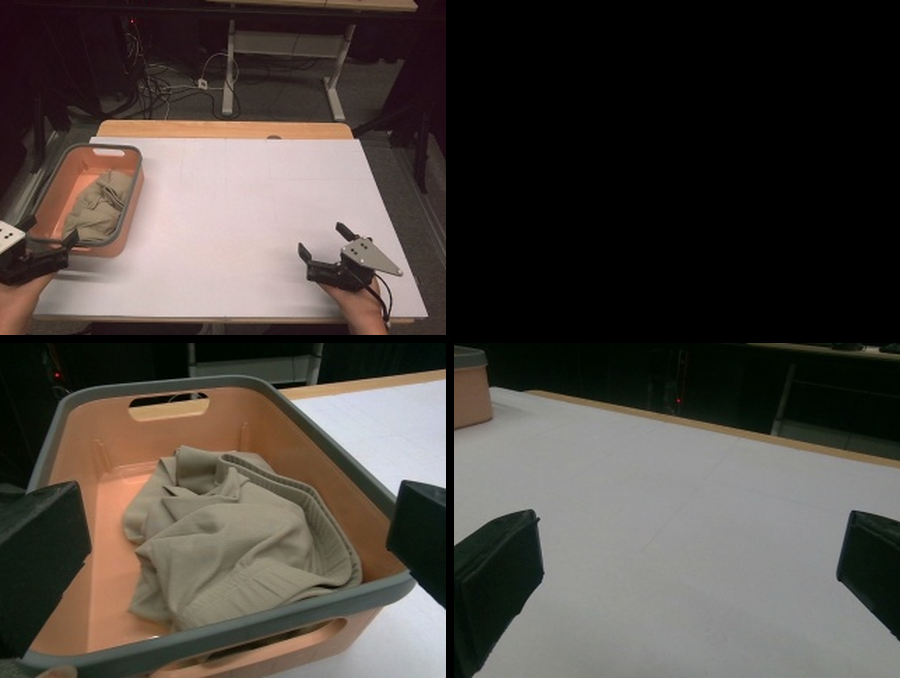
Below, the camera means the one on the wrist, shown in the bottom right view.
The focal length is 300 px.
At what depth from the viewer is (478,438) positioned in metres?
0.374

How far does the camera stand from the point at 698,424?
0.534 meters

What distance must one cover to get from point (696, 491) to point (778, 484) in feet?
0.309

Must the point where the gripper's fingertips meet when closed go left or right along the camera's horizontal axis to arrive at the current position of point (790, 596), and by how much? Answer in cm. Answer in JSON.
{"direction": "right", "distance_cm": 6.9}

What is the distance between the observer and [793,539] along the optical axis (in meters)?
0.249

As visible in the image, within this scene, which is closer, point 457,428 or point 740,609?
point 740,609

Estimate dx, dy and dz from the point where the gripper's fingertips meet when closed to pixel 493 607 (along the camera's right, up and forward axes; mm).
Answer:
(-43, -14, -50)

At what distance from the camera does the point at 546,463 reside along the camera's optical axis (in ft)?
1.079

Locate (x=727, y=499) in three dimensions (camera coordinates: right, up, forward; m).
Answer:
(0.048, 0.010, 0.293)

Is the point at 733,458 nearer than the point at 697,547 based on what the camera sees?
No

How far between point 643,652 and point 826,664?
96 mm

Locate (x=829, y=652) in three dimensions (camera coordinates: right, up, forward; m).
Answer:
(0.082, -0.076, 0.166)

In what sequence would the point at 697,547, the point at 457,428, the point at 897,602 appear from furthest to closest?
the point at 457,428, the point at 697,547, the point at 897,602

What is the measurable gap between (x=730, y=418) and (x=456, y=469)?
1.578m

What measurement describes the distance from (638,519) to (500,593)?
190mm

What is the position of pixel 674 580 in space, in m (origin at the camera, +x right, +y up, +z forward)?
(-0.002, -0.046, 0.199)

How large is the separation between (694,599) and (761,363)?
1557 millimetres

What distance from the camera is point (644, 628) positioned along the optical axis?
16.7 cm

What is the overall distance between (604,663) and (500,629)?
0.097m

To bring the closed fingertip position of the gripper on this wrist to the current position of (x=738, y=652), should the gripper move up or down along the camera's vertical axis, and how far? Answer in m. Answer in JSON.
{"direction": "down", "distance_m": 0.068}

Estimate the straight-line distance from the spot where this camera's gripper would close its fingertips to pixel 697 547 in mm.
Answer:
120

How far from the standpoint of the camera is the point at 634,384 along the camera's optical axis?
5.156ft

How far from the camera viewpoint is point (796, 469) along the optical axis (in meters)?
0.366

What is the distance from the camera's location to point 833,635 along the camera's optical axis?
0.576 feet

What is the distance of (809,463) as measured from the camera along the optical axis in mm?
386

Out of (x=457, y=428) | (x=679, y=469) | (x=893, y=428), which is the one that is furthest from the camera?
(x=893, y=428)

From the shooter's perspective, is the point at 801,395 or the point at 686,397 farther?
the point at 686,397
